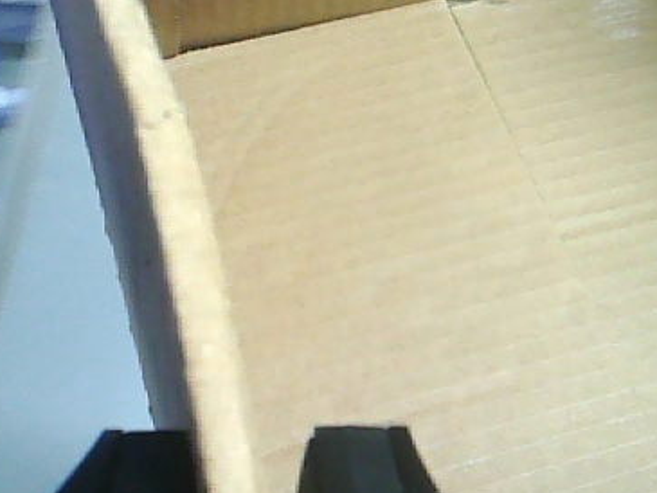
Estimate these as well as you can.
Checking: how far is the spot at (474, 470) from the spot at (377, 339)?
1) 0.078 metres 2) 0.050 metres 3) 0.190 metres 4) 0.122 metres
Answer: 2) 0.050 metres
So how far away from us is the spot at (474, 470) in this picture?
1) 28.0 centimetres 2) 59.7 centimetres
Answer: 1) 28.0 centimetres
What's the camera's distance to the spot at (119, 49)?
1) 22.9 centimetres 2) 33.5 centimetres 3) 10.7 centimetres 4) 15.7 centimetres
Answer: 3) 10.7 centimetres
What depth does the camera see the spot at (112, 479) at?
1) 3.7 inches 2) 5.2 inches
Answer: 1) 3.7 inches
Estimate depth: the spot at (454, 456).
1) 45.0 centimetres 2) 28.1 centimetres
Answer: 2) 28.1 centimetres
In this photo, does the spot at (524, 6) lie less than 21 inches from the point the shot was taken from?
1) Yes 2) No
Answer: 1) Yes
